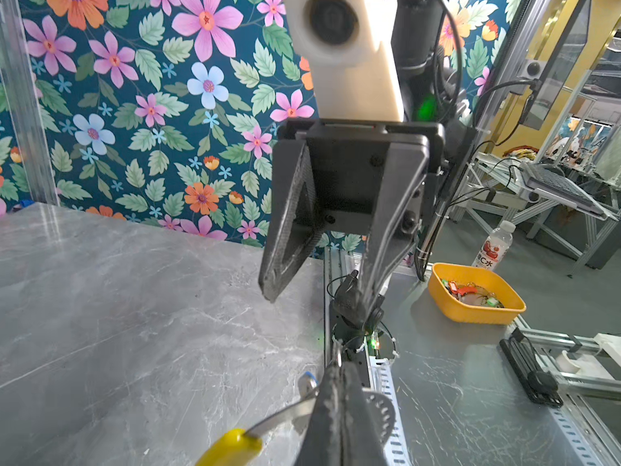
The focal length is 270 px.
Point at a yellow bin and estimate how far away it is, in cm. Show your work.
Location: (463, 313)
Opposite edges: (428, 289), (523, 301)
Size in the image = sqrt((523 - 428)^2 + (301 - 289)^2) = 96 px
Real size: about 26.1 cm
Depth = focal length * real size / size in the image = 270 * 26.1 / 96 = 73.4 cm
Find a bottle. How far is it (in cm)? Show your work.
Location: (495, 247)
Opposite edges: (483, 267), (510, 222)
Size in the image = sqrt((510 - 483)^2 + (267 - 222)^2) = 52 px
Real size: about 15.4 cm
Depth = focal length * real size / size in the image = 270 * 15.4 / 52 = 80.0 cm
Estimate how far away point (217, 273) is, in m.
0.623
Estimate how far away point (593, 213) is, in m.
0.580
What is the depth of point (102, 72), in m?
0.599
